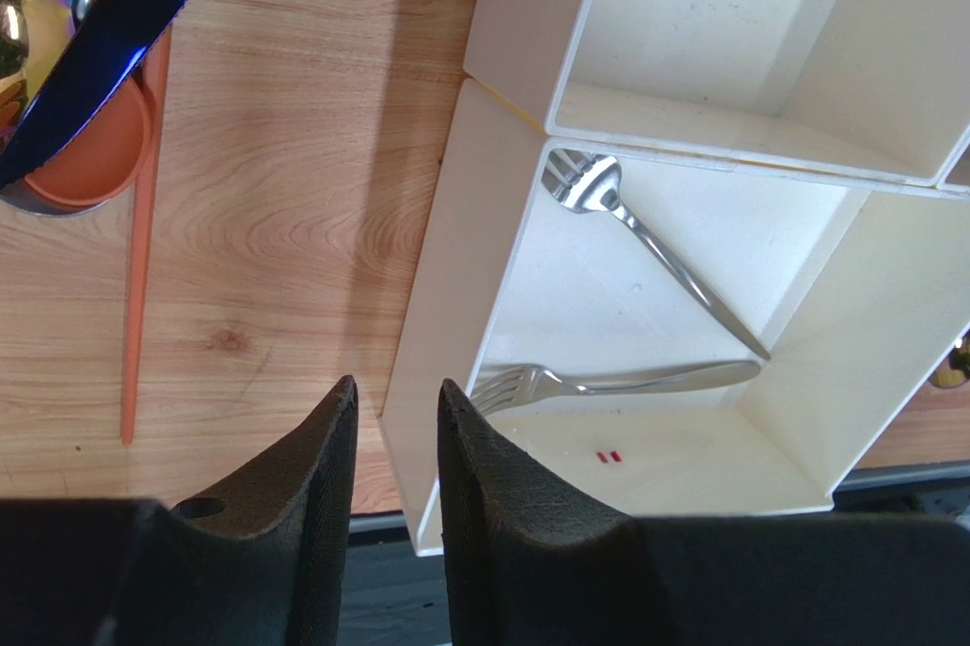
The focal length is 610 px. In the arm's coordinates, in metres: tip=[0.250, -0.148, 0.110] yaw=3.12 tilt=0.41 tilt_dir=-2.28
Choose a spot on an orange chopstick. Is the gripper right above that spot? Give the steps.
Orange chopstick: pixel (135, 279)
Spot straight below the gripper: (328, 221)
Gap right in the image ≈ -0.074 m
Gap up in the image ≈ -0.016 m
Image right, in the arm's axes = (cos(yaw), sin(yaw)) = (cos(3.12), sin(3.12)) = (-1.000, 0.022)
Image up, in the arm's axes = (-sin(yaw), cos(yaw)) = (-0.022, -1.000)
Move = gap right * image right + gap up * image up = -0.074 * (-1.000, 0.022) + (-0.016) * (-0.022, -1.000) = (0.074, 0.014) m
New position = tip + move = (0.250, -0.148) + (0.074, 0.014) = (0.324, -0.134) m
Length of the move = sqrt(0.074^2 + 0.014^2) = 0.075 m
Lined up (within 0.02 m)? 0.075 >= 0.02, so no
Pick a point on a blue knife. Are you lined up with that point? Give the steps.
Blue knife: pixel (93, 60)
Spot straight below the gripper: (328, 221)
Gap right in the image ≈ -0.066 m
Gap up in the image ≈ 0.064 m
Image right, in the arm's axes = (cos(yaw), sin(yaw)) = (cos(3.12), sin(3.12)) = (-1.000, 0.022)
Image up, in the arm's axes = (-sin(yaw), cos(yaw)) = (-0.022, -1.000)
Move = gap right * image right + gap up * image up = -0.066 * (-1.000, 0.022) + 0.064 * (-0.022, -1.000) = (0.065, -0.065) m
New position = tip + move = (0.250, -0.148) + (0.065, -0.065) = (0.315, -0.213) m
Length of the move = sqrt(0.065^2 + (-0.065)^2) = 0.092 m
Lined up (within 0.02 m)? 0.092 >= 0.02, so no
